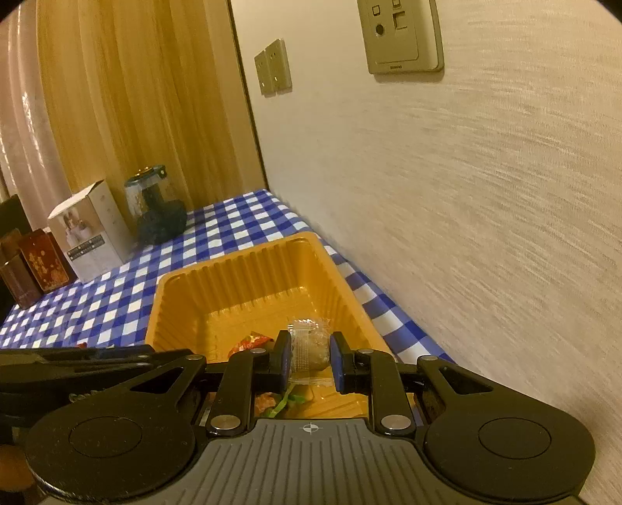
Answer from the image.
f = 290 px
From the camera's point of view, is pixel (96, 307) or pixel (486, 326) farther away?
pixel (96, 307)
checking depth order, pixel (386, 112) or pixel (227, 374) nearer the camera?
pixel (227, 374)
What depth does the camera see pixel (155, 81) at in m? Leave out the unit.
0.513
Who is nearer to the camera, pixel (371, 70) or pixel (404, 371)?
pixel (404, 371)
